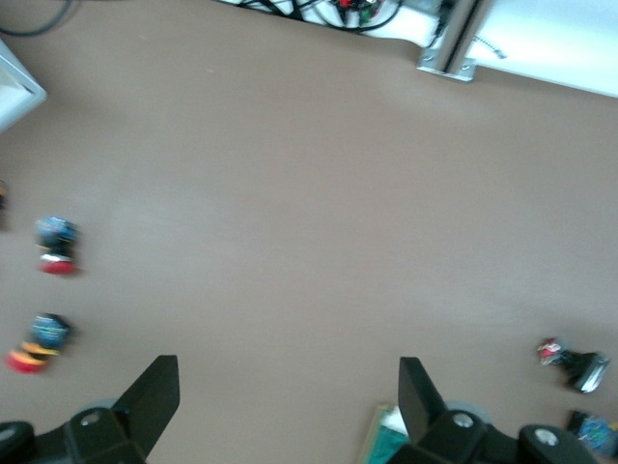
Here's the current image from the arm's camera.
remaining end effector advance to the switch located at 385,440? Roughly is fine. ~26 centimeters
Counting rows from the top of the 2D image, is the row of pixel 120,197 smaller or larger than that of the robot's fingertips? Smaller
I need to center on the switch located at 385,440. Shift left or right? Right
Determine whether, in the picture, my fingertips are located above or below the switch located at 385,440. Above
